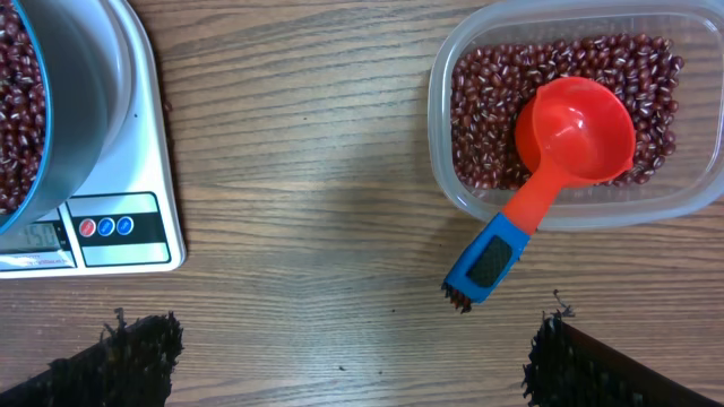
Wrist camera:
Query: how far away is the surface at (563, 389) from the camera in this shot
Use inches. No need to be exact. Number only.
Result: 3
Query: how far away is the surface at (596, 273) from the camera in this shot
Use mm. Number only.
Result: 275
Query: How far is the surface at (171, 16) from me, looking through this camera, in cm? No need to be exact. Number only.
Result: 25
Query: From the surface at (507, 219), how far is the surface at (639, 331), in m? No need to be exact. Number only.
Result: 0.19
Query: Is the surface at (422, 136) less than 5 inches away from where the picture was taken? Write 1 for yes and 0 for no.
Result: 0
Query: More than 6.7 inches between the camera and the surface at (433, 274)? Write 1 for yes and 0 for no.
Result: 1
